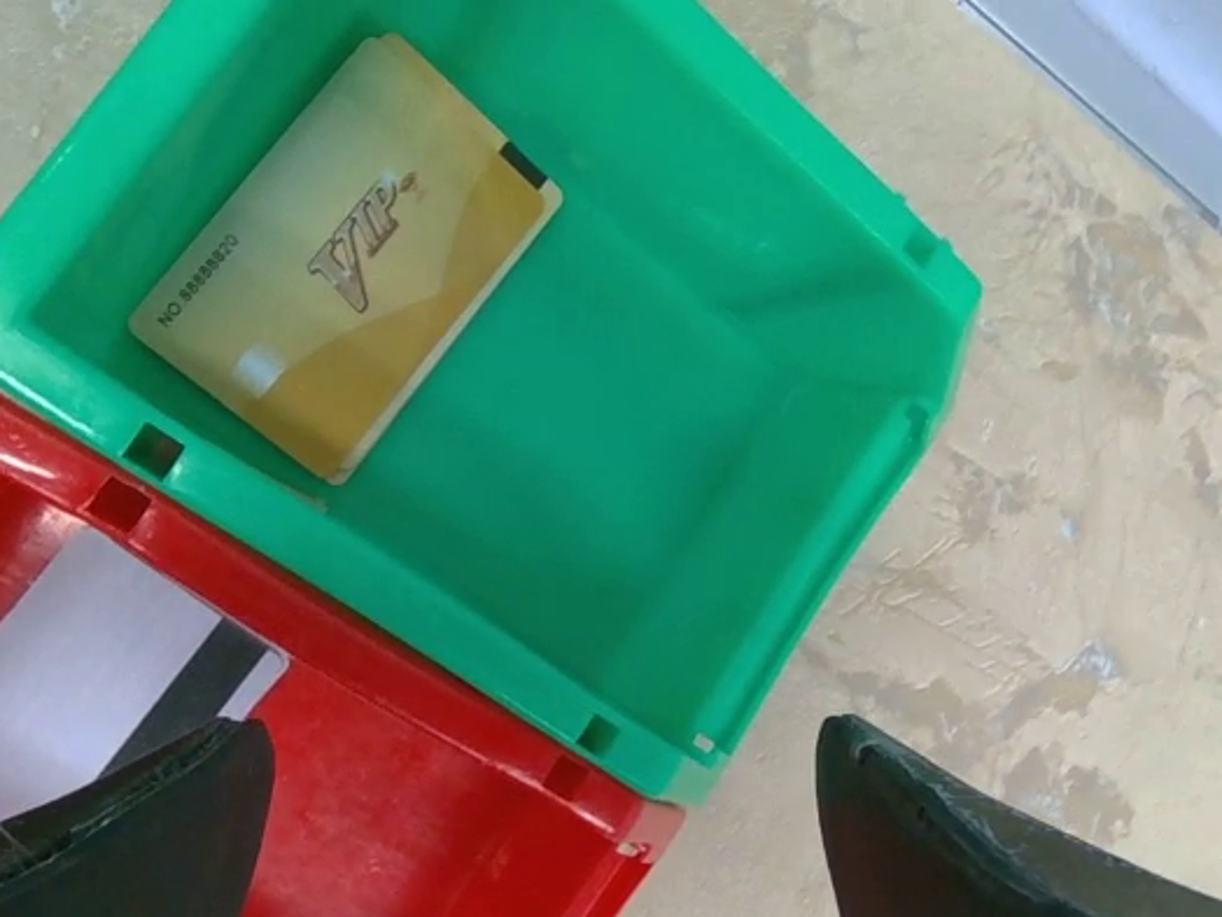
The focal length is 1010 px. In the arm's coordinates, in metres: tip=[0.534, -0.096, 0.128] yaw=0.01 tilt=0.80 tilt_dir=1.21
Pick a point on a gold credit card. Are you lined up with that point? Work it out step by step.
Gold credit card: at (311, 304)
Where the gripper would land, going straight down: (490, 698)
Offset right in the picture ≈ -0.022 m
Offset up in the picture ≈ 0.076 m
Picture right, in the arm's axes = (cos(yaw), sin(yaw)) = (cos(0.01), sin(0.01)) = (1.000, 0.010)
Picture up, in the arm's axes = (-sin(yaw), cos(yaw)) = (-0.010, 1.000)
Move = offset right × picture right + offset up × picture up = -0.022 × (1.000, 0.010) + 0.076 × (-0.010, 1.000) = (-0.023, 0.076) m
Target = tip + move = (0.534, -0.096) + (-0.023, 0.076) = (0.511, -0.020) m
Distance to move = √((-0.023)² + 0.076²) = 0.079 m
Lined up (within 0.02 m)? 0.079 ≥ 0.02, so no
